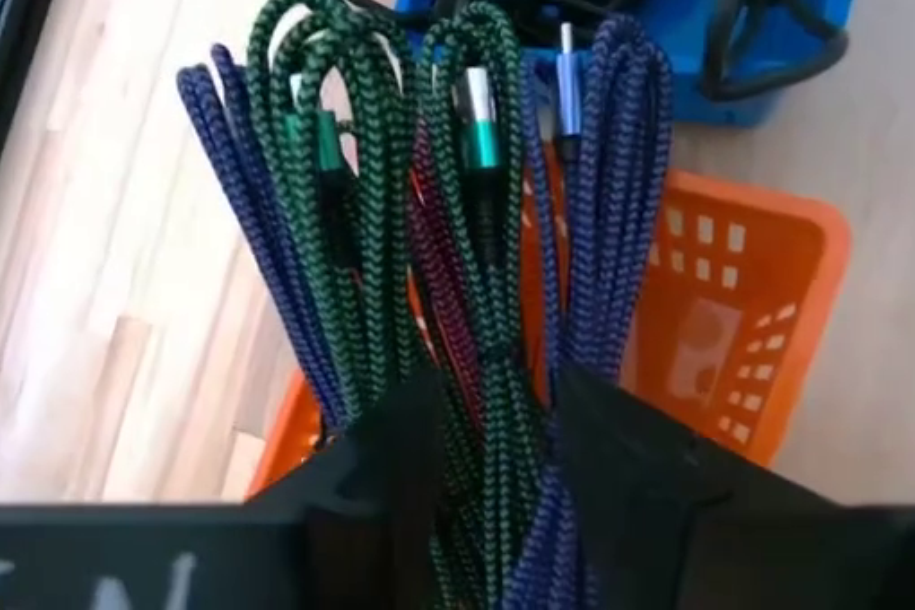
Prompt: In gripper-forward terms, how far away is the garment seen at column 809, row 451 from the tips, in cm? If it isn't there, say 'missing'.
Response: missing

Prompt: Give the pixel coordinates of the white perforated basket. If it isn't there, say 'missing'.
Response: missing

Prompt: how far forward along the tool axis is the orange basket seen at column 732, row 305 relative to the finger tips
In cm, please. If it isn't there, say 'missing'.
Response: 5.9

